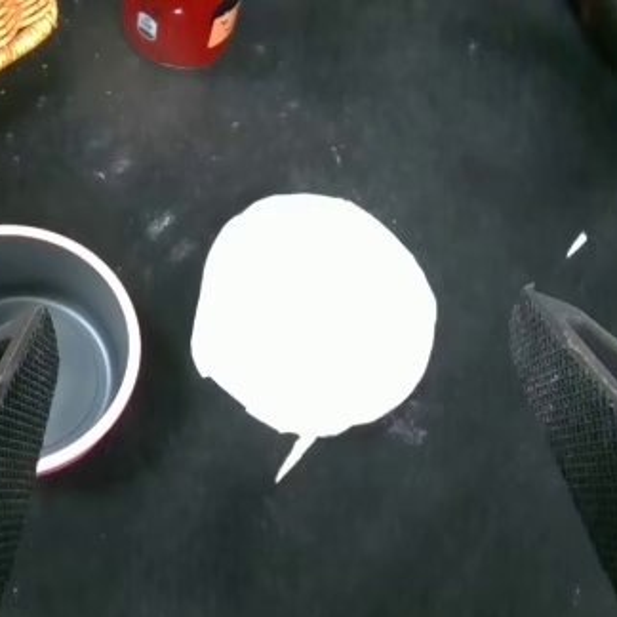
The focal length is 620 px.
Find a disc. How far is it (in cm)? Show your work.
Pixel: (315, 313)
Edges: (234, 216), (380, 416)
Size in pixels = √((380 - 234)² + (416 - 216)²) = 248 px
Real size ≈ 10.3 cm
Depth = focal length × real size / size in pixels = 620 × 10.3 / 248 = 25.8 cm
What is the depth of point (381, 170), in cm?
32.9
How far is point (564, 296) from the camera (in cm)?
33.3
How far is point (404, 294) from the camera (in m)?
0.27
